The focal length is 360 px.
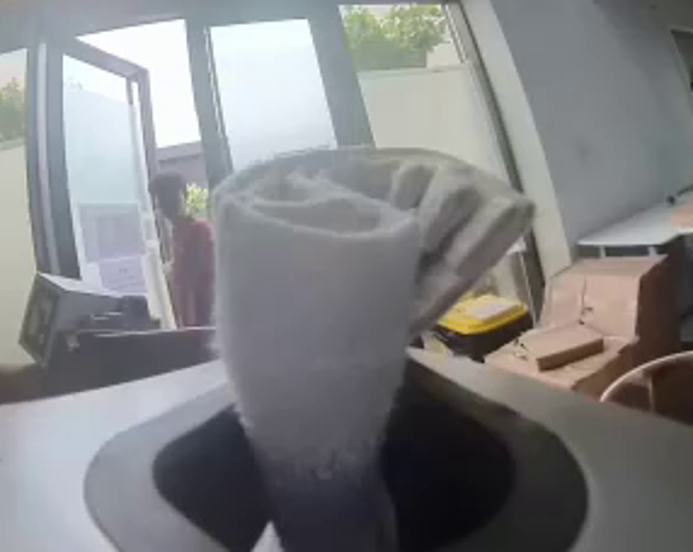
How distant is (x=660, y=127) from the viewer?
2139mm

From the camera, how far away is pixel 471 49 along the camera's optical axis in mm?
2075

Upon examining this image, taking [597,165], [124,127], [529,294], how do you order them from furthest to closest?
[529,294] > [597,165] > [124,127]

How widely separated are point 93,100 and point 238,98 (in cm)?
85.0

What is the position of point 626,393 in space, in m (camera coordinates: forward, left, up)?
(1.204, -1.008, -0.485)

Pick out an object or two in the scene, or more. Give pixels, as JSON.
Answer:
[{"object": "cloth", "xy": [321, 301]}]

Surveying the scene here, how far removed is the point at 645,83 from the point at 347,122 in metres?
2.386

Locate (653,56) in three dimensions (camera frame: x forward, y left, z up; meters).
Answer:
(2.138, -2.579, 1.604)

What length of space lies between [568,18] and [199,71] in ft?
8.177

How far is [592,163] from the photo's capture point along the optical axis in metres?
1.974

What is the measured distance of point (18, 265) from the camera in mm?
1621

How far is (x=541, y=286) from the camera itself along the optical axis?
231.2cm

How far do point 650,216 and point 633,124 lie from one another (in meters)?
0.763

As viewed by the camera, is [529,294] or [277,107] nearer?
[277,107]

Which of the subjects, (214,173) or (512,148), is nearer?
(214,173)

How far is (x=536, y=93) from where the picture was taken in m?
1.852

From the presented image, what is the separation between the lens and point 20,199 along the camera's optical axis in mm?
1594

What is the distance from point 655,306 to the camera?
1.255 m
